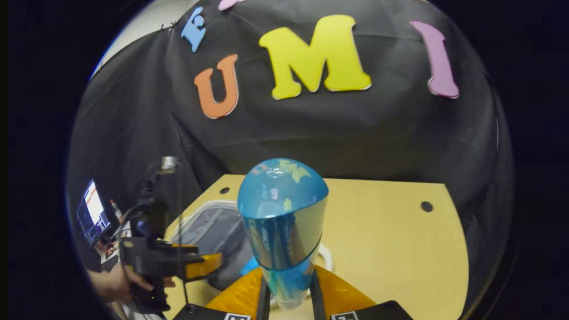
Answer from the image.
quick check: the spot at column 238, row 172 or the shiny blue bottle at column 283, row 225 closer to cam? the shiny blue bottle at column 283, row 225
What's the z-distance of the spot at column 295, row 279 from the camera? about 7.9 cm
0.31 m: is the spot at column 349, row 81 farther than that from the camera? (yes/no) yes
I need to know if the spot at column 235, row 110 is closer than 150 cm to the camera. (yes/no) yes
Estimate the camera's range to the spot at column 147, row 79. about 66.8 cm
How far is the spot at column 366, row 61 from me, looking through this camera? about 53.9 cm
